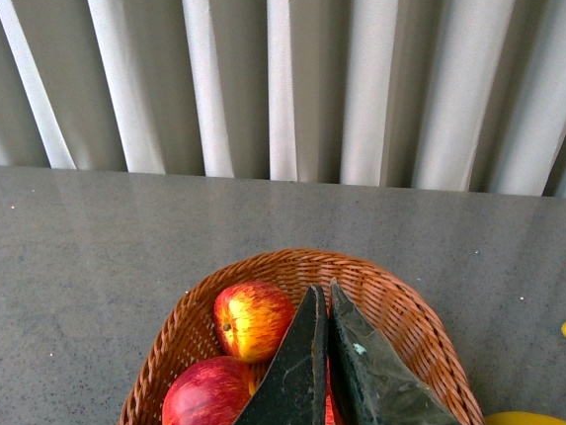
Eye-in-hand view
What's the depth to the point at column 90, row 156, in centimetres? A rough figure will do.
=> Around 75 cm.
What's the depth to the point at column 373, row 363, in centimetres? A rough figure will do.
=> Around 7 cm.
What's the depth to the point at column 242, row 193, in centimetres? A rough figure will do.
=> Around 67 cm.
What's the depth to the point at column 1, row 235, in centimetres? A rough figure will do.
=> Around 58 cm.
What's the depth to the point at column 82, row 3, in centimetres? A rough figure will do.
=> Around 62 cm.
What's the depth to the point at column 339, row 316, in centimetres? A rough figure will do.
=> Around 8 cm.
